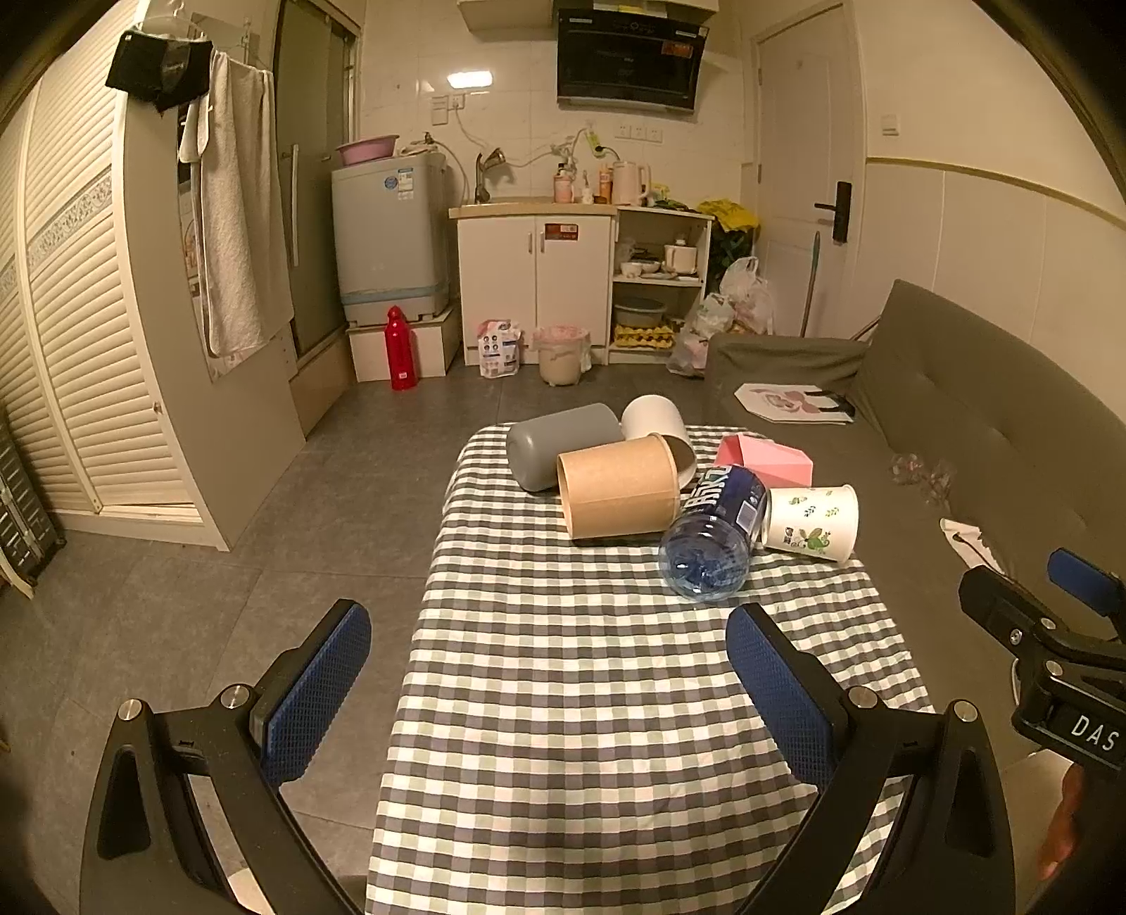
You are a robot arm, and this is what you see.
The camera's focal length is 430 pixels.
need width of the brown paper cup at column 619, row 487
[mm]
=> I'd estimate 92 mm.
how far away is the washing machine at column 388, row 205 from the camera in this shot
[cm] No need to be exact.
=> I'd say 150 cm.
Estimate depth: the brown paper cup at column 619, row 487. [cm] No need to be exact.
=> 33 cm from the camera.
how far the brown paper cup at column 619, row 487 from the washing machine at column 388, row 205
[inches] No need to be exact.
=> Best guess: 72 in.
